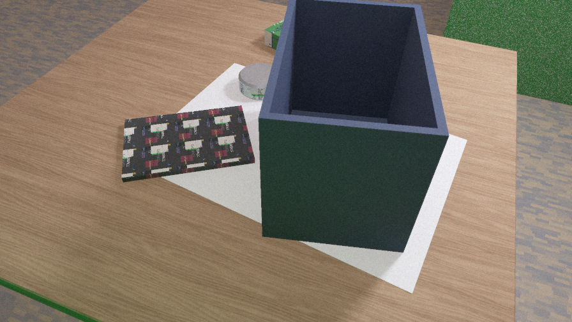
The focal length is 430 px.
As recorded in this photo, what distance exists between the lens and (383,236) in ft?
1.896

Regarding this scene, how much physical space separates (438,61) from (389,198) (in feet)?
1.791

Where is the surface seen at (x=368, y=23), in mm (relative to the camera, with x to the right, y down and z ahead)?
(130, -216, 671)

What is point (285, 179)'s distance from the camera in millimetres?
520

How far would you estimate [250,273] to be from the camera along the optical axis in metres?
0.573

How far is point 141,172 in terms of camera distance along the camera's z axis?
2.236 ft

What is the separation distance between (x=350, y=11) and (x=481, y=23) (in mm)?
1504

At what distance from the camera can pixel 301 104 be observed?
800 millimetres

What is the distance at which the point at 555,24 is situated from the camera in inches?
70.59

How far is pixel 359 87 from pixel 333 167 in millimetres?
306

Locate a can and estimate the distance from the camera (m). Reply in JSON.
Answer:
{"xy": [254, 80], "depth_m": 0.821}

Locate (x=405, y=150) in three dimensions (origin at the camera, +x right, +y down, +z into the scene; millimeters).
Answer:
(129, -11, 464)

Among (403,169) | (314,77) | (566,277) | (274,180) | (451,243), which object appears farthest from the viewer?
(566,277)

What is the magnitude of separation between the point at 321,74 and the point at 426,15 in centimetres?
214.1

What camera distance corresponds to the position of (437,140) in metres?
0.449

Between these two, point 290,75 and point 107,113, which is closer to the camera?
point 290,75

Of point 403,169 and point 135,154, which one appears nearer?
point 403,169

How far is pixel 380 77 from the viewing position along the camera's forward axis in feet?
2.423

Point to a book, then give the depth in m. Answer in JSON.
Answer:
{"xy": [185, 143], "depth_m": 0.731}
